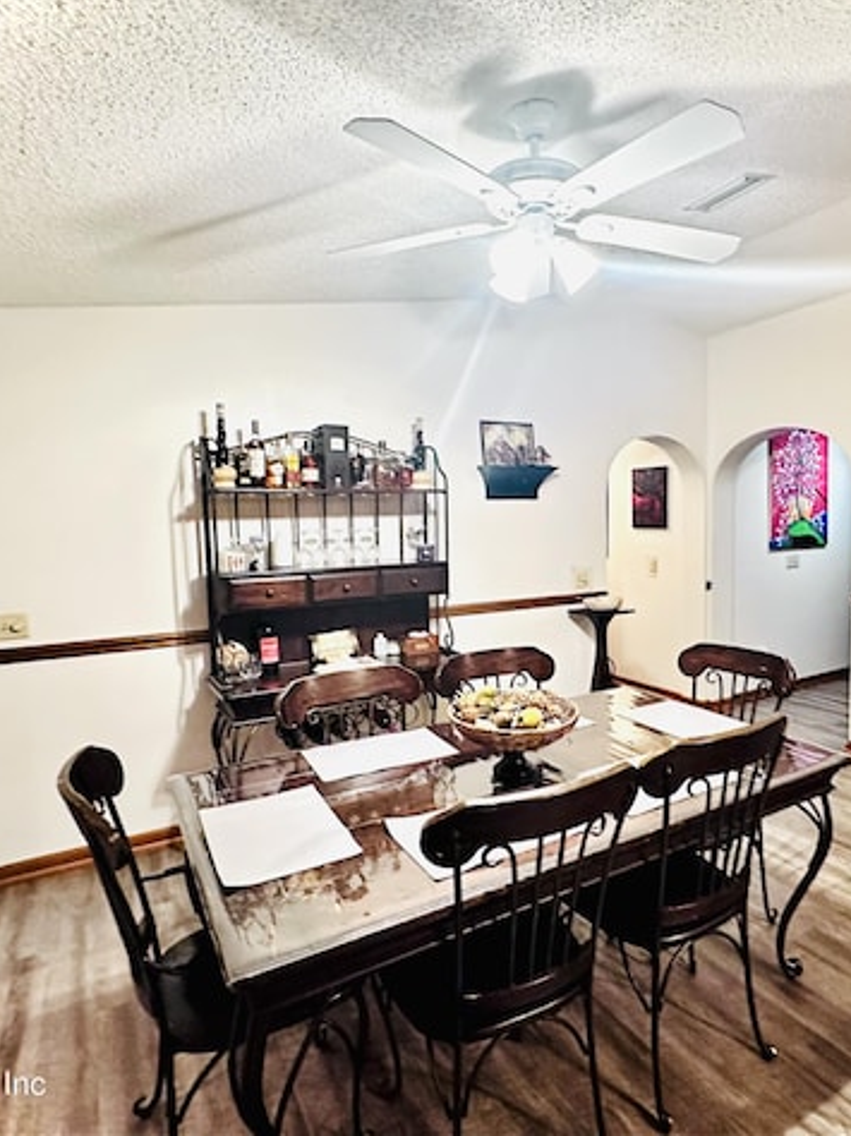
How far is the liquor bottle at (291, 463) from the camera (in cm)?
339.8
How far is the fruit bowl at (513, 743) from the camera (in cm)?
206.3
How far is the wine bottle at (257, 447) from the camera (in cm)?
331.2
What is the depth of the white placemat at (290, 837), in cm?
175.9
